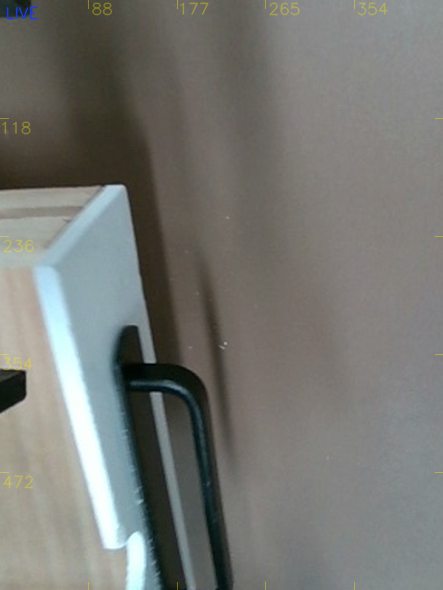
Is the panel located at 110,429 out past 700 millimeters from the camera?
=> No
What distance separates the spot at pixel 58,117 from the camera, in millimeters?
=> 377
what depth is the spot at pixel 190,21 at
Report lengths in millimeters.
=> 326
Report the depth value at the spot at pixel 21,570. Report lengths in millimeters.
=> 420
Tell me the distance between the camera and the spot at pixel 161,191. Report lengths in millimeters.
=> 390
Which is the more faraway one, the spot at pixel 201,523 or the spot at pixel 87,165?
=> spot at pixel 201,523
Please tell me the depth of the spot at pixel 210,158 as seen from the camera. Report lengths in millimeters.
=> 369
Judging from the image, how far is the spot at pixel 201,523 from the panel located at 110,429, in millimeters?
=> 306
